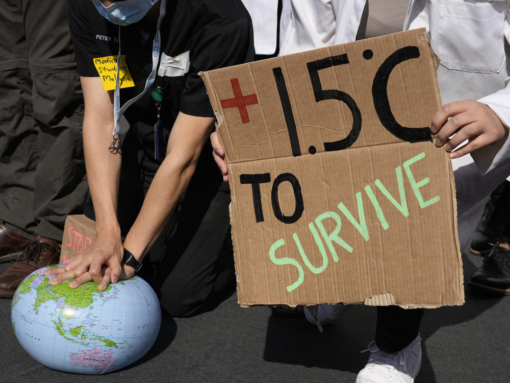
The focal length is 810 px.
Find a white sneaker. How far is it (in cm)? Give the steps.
Location: (323, 313)
Opposite edges: (304, 315), (343, 310)
Apparent size = √((343 - 304)² + (315 - 310)²) = 39 px
Actual size ≈ 10.5 cm
Depth = focal length × actual size / apparent size = 810 × 10.5 / 39 = 218.1 cm
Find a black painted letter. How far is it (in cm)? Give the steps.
Location: (385, 102)
Opposite edges: (389, 56), (401, 139)
Apparent size = √((401 - 389)² + (139 - 56)²) = 84 px
Actual size ≈ 16.5 cm
Depth = focal length × actual size / apparent size = 810 × 16.5 / 84 = 159.1 cm
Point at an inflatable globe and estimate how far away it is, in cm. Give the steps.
Location: (85, 323)
Opposite edges: (11, 319), (158, 327)
Apparent size = √((158 - 11)² + (327 - 319)²) = 147 px
Actual size ≈ 33.9 cm
Depth = focal length × actual size / apparent size = 810 × 33.9 / 147 = 186.8 cm
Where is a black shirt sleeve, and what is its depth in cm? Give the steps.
Location: (215, 58)
Opposite edges: (181, 111), (248, 18)
Apparent size = √((248 - 181)² + (111 - 18)²) = 115 px
Actual size ≈ 28.9 cm
Depth = focal length × actual size / apparent size = 810 × 28.9 / 115 = 203.6 cm
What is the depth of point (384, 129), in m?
1.609
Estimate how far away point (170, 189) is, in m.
2.044
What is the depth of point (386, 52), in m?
1.574
